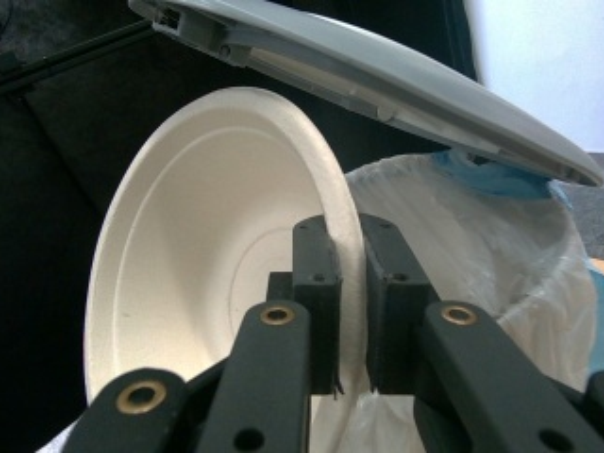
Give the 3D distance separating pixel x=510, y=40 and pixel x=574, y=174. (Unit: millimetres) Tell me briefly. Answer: 1793 millimeters
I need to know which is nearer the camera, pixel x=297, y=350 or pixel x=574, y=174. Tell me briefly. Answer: pixel x=297, y=350
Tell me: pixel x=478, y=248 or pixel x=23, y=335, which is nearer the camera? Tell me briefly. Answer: Pretty sure it's pixel x=478, y=248.
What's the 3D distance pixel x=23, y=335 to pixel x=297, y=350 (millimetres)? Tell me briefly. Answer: roughly 1310 millimeters
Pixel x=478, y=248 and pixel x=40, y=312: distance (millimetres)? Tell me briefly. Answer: It comes to 1224 millimeters.
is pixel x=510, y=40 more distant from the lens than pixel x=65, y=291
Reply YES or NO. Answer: YES
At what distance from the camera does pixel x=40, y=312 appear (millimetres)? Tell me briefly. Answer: That's 1118 millimeters.
